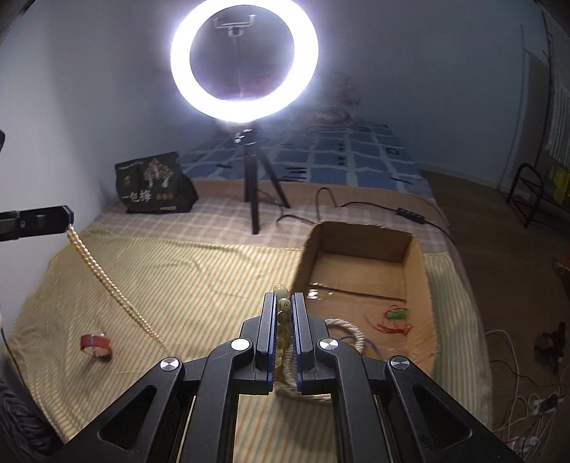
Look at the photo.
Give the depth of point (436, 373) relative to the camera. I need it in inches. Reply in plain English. Point (436, 373) is at a depth of 8.2 in.
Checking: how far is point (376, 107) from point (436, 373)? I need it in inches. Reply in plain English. The distance of point (376, 107) from point (436, 373) is about 61.8 in.
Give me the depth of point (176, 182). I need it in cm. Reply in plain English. Along the camera's viewing axis, point (176, 182) is 49.5 cm out.
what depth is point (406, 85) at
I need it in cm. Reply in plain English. Point (406, 85) is at a depth of 115.3 cm.
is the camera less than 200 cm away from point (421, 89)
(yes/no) yes
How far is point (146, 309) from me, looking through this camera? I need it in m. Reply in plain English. Point (146, 309) is at a depth of 0.314 m.
